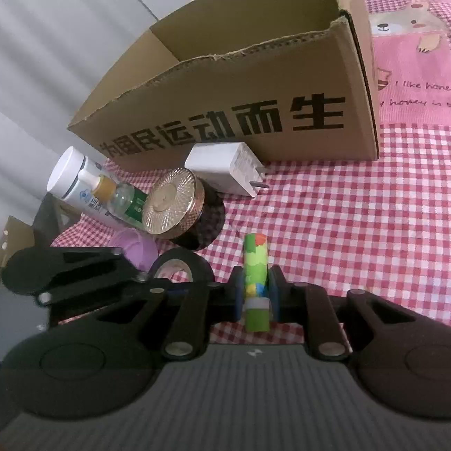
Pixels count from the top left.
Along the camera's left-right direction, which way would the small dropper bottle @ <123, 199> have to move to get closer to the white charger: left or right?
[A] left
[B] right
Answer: B
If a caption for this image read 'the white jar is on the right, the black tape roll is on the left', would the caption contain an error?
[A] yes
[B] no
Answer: A
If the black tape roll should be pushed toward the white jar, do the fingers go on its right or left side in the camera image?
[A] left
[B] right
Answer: B
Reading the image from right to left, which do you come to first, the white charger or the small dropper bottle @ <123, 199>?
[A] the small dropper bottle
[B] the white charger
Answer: B
